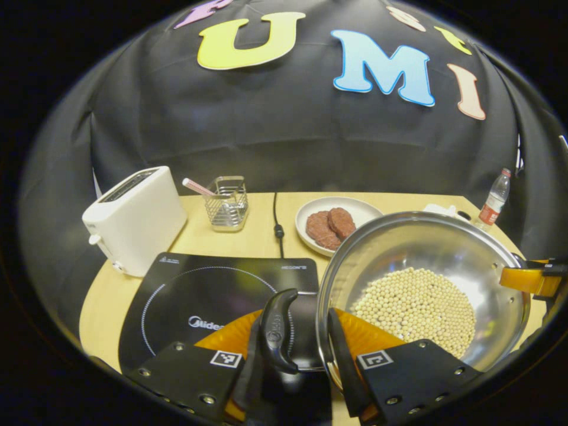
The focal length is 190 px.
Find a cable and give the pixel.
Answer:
(277, 227)

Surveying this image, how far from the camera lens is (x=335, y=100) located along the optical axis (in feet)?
1.44

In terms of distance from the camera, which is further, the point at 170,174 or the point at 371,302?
the point at 170,174

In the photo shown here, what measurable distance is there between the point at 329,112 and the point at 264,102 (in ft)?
0.62

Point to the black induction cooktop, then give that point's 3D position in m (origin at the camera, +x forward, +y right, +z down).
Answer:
[202, 290], at (0.227, -0.117, 0.122)

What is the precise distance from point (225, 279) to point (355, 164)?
0.53 m

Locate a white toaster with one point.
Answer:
(133, 218)

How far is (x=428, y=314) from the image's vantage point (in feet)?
0.46

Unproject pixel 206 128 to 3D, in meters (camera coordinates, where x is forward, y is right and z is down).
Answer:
(0.488, -0.240, -0.290)

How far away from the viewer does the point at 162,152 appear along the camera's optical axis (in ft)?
1.71

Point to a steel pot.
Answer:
(415, 243)

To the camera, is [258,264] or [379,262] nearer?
[379,262]

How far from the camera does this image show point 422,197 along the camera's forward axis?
1.768ft

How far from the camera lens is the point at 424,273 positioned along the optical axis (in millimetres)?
191

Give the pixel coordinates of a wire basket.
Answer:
[228,202]

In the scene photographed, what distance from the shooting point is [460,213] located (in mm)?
433

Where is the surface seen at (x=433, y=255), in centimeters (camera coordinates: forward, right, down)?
(19.6, 20.6, 6.8)

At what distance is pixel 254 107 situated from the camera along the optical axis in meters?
0.46

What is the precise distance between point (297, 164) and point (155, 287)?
20.59 inches

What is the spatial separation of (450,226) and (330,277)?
200 millimetres

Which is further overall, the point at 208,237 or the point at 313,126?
the point at 313,126

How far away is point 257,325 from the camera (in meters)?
0.10
